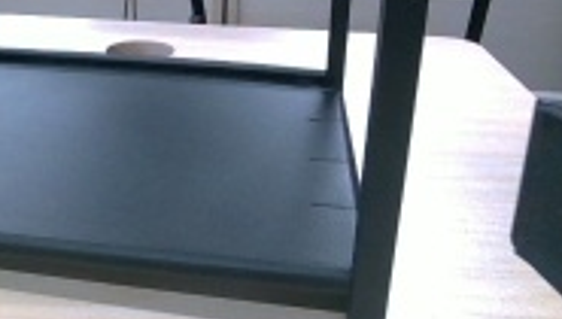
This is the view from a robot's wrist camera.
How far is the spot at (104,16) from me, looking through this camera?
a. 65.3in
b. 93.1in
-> a.
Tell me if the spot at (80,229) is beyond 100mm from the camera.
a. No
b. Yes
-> b.
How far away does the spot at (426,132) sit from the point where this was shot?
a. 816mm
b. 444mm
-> b.
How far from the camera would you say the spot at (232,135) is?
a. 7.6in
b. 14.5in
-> b.
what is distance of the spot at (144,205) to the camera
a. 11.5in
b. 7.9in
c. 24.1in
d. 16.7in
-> a.
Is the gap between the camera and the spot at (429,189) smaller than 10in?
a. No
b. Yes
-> a.
